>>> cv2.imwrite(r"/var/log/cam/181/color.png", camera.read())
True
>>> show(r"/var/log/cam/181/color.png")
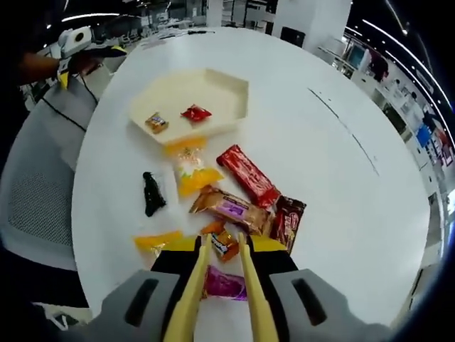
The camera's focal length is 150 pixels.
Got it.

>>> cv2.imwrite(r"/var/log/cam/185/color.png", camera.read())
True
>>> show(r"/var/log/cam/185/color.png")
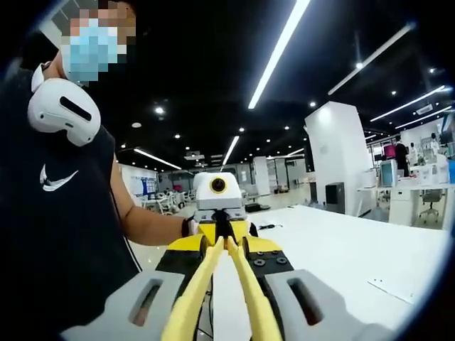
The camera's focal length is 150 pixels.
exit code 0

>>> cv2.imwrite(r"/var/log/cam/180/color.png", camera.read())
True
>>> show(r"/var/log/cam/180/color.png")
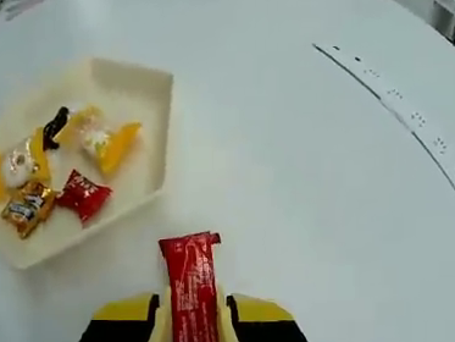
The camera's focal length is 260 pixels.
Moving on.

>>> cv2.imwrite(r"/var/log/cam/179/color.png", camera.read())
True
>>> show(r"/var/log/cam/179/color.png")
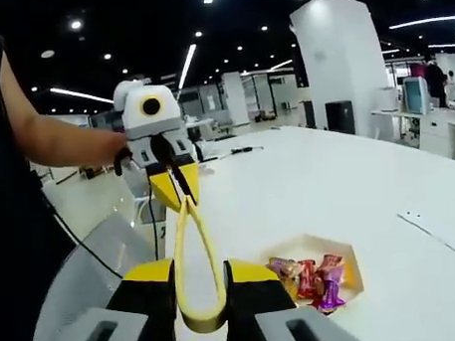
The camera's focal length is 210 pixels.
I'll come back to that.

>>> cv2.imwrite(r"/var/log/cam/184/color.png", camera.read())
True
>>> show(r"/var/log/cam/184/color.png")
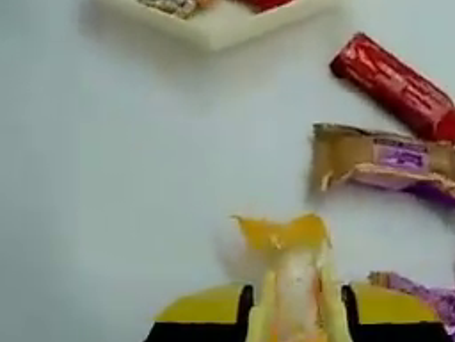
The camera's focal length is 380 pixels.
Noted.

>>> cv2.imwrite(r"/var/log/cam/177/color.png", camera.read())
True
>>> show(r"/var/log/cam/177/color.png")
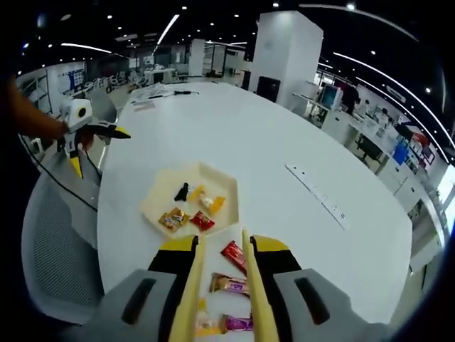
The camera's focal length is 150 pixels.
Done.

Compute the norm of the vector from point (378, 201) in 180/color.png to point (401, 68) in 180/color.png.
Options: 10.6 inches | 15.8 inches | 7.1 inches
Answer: 10.6 inches
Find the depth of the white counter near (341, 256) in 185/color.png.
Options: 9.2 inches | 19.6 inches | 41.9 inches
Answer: 19.6 inches
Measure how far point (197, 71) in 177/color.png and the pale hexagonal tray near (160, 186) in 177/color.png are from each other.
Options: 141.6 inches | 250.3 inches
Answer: 250.3 inches
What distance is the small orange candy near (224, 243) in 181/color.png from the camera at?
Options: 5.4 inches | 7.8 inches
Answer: 5.4 inches
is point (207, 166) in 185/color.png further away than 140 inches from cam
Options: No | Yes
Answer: Yes
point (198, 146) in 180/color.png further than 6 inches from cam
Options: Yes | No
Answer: Yes
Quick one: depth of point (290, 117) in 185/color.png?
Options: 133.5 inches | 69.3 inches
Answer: 133.5 inches
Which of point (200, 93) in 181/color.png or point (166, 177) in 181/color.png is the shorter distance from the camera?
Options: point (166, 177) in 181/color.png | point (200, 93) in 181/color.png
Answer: point (166, 177) in 181/color.png
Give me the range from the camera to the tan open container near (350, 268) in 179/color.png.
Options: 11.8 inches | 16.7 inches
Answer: 11.8 inches
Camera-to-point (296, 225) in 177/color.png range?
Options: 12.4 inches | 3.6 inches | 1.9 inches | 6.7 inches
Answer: 12.4 inches
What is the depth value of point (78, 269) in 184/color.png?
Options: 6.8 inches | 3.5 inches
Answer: 6.8 inches
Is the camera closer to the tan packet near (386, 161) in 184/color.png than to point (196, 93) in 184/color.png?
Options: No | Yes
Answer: Yes
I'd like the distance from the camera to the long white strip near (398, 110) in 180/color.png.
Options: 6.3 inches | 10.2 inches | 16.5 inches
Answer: 10.2 inches
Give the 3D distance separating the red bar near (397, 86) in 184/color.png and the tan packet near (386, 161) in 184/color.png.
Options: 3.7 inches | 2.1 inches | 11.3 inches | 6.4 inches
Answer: 2.1 inches
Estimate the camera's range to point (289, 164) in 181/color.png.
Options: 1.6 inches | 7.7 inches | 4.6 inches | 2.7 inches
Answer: 7.7 inches
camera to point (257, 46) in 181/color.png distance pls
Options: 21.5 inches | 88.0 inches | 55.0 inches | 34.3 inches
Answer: 21.5 inches
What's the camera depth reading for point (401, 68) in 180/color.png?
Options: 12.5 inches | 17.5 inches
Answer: 12.5 inches
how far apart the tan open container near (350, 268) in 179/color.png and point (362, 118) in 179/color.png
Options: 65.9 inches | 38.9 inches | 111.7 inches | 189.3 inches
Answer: 111.7 inches
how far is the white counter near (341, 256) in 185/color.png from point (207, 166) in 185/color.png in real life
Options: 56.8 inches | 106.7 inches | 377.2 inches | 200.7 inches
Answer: 200.7 inches
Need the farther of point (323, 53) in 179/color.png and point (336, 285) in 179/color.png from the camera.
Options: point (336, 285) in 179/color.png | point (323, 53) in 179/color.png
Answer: point (323, 53) in 179/color.png
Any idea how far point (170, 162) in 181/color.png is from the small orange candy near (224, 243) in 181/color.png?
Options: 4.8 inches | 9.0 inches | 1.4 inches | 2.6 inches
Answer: 4.8 inches
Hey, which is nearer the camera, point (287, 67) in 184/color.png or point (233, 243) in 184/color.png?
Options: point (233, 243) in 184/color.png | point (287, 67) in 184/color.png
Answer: point (233, 243) in 184/color.png
